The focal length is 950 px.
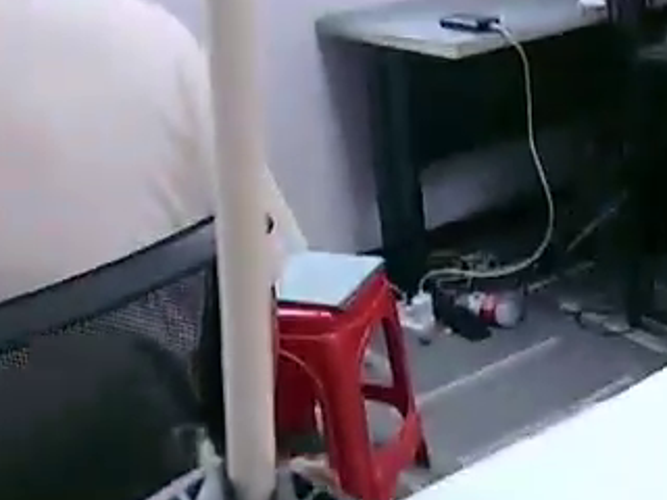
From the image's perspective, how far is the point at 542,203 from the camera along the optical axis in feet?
7.71

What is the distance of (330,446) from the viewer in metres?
1.38

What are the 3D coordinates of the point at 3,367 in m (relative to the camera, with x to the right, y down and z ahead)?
(-0.193, 0.069, 0.541)

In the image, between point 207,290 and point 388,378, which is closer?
point 207,290

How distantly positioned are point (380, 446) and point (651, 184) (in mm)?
904

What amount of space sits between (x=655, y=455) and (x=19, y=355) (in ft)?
1.23

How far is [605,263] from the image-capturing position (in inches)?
84.66

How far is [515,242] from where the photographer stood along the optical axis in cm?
224.4

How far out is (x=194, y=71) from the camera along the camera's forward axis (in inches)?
29.58

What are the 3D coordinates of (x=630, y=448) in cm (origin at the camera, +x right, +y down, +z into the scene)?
(17.4, 11.7, 56.6)

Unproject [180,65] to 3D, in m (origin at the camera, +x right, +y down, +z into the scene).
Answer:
(-0.120, -0.144, 0.742)

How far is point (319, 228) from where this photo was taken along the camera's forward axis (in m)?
2.30

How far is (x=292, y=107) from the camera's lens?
2176 mm

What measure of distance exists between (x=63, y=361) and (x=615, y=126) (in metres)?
1.72

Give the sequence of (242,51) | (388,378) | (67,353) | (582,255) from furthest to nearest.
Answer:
(582,255)
(388,378)
(67,353)
(242,51)

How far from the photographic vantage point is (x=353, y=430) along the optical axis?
1375mm

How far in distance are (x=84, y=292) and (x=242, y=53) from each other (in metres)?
0.43

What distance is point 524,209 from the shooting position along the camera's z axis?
2327 millimetres

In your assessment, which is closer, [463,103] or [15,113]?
[15,113]

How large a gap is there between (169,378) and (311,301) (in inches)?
32.34

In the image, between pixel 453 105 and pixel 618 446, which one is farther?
pixel 453 105

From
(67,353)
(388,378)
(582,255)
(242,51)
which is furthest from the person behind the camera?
(582,255)

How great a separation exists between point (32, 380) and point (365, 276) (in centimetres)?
95.4
